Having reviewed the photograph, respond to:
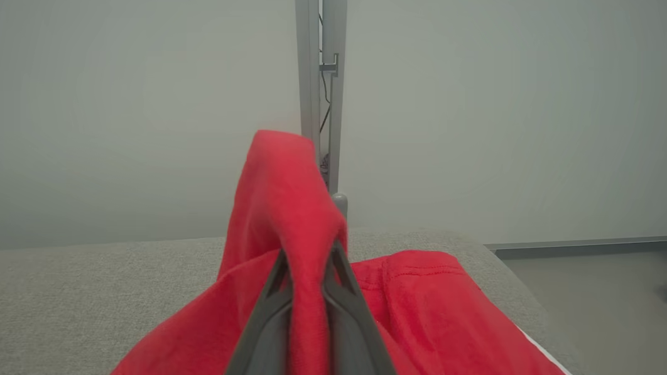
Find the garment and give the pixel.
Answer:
[288, 203]

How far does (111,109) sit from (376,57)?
44.1 cm

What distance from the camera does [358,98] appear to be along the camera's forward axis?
1.807ft

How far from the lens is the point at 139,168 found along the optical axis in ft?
1.806

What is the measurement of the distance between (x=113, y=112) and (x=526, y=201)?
82.0 cm

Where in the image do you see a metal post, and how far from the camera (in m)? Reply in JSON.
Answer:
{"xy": [309, 65], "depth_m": 0.514}

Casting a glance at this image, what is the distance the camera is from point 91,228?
0.597m

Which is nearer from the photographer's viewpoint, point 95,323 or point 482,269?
point 95,323

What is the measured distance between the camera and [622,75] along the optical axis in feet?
1.836

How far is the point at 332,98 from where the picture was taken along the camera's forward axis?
54.8cm

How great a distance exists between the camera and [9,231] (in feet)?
1.888

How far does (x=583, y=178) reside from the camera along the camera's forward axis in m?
0.673

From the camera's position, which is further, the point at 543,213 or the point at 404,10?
the point at 543,213

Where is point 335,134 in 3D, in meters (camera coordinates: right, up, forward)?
(0.001, 0.095, 0.576)

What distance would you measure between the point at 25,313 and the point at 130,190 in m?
0.367

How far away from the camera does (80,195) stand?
559 millimetres

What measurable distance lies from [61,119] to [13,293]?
35.0 centimetres

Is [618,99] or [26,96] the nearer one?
[26,96]

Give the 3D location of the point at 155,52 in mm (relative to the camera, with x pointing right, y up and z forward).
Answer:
(-270, 205, 469)
